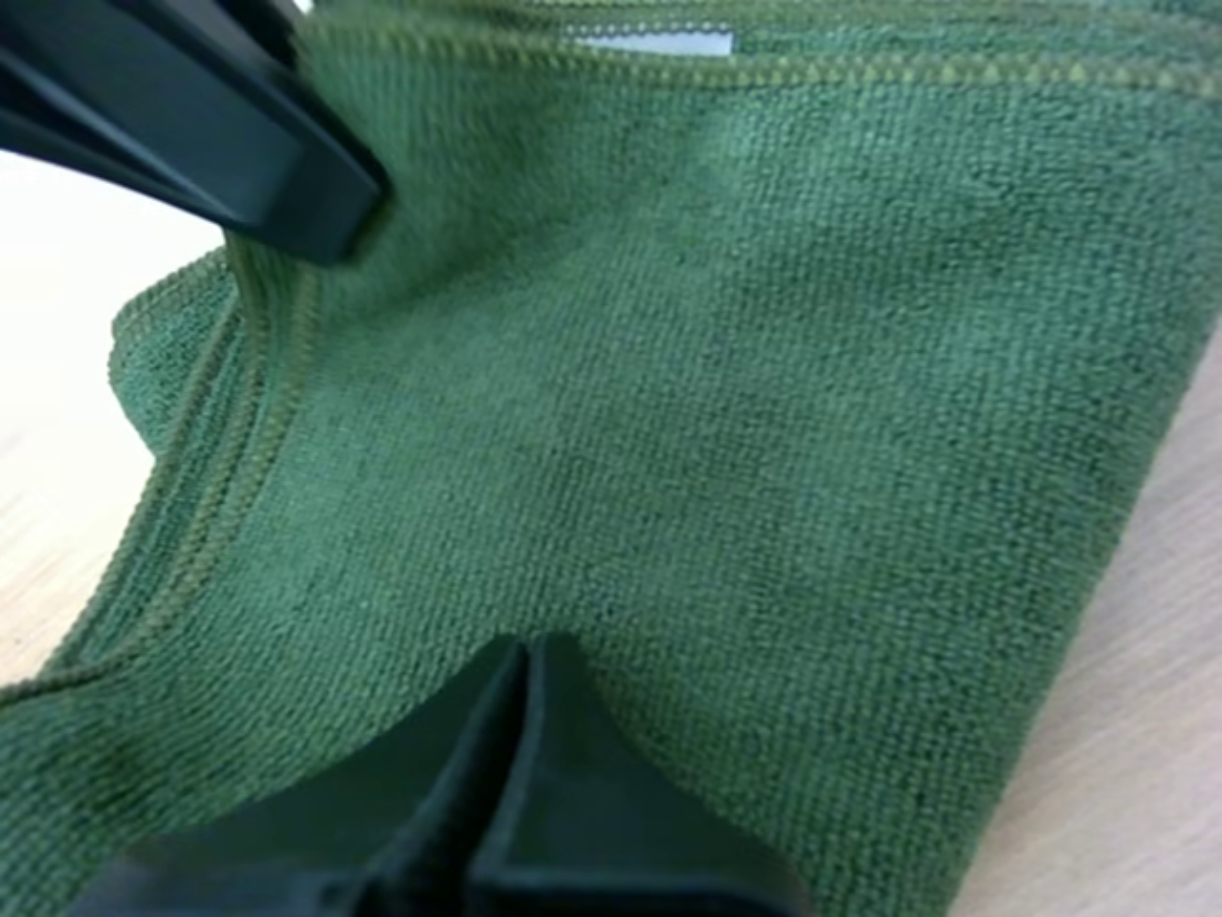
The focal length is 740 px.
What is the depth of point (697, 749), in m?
0.103
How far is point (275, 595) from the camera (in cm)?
13.1
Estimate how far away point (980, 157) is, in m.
0.111
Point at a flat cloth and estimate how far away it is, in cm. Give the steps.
Location: (764, 383)
Opposite edges: (157, 458), (1152, 458)
Span in the image = 1152 - 157 = 995 px
True span: about 17.0 cm
Distance = focal length * true span / span in the image = 740 * 17.0 / 995 = 12.6 cm
